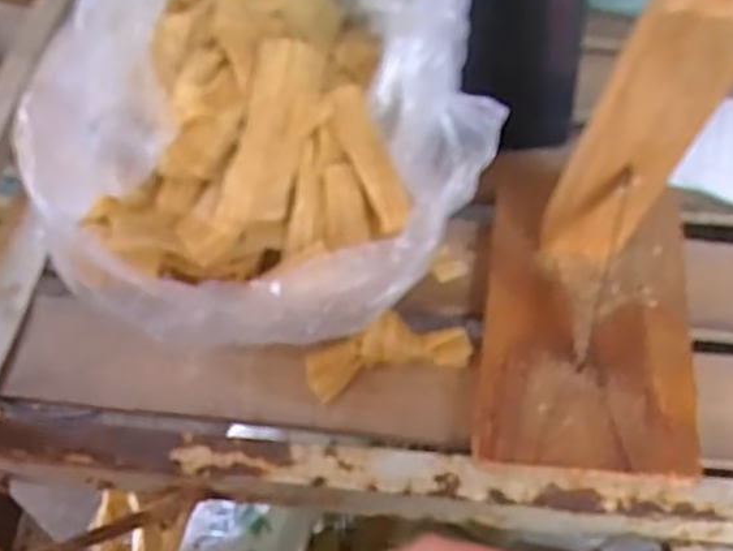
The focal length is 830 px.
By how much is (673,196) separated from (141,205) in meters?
0.284

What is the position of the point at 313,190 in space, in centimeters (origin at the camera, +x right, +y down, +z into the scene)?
(-2.6, -4.1, 40.0)

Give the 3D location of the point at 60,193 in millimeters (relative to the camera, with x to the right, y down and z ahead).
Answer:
(-124, -33, 339)

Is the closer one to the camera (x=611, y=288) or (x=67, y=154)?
(x=67, y=154)

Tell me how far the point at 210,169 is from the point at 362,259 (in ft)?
0.291

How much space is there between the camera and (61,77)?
363mm

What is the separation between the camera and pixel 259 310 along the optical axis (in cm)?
37.0

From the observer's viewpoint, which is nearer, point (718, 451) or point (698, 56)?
point (698, 56)

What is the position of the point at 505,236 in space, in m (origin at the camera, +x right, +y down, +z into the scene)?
(0.074, -0.021, 0.440)

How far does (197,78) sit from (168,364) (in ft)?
0.467

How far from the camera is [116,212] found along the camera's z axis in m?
0.398

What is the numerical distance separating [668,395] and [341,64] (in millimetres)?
248

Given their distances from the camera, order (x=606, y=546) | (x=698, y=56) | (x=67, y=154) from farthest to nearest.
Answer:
(x=606, y=546), (x=67, y=154), (x=698, y=56)

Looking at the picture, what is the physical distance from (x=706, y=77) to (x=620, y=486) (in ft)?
0.602

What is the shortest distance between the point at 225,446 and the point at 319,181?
13.2 cm

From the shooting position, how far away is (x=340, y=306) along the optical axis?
15.07 inches

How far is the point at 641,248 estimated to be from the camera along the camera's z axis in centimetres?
43.6

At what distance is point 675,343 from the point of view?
40.7 cm

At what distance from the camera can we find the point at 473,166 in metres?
0.412

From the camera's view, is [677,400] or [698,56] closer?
[698,56]

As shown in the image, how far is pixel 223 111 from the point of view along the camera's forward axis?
413 millimetres

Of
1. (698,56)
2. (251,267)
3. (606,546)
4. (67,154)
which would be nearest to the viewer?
(698,56)

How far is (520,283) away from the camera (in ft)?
1.397
